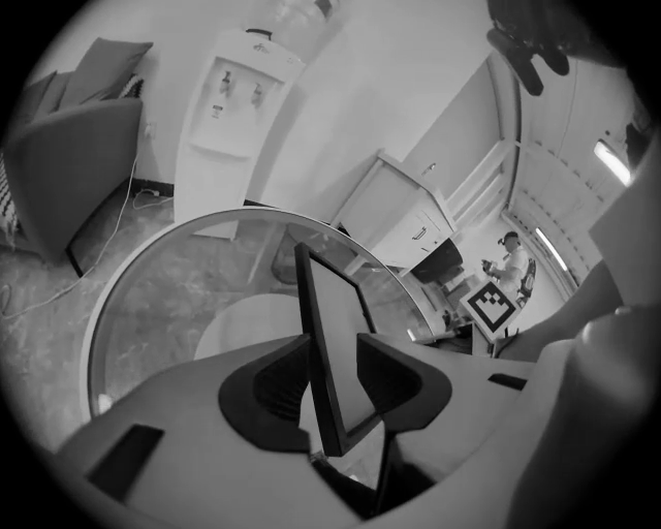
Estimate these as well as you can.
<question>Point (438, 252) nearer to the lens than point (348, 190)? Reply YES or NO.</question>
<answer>NO.</answer>
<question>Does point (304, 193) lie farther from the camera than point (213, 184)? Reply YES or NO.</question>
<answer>YES.</answer>
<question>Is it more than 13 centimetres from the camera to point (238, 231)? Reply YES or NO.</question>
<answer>YES.</answer>
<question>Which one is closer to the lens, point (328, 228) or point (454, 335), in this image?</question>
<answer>Point (454, 335).</answer>
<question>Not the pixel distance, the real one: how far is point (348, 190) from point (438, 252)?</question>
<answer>Approx. 137.7 centimetres.</answer>
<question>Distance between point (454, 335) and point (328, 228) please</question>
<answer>Approx. 35.5 centimetres.</answer>
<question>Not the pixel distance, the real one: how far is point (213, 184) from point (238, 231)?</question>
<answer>Approx. 42.5 centimetres.</answer>
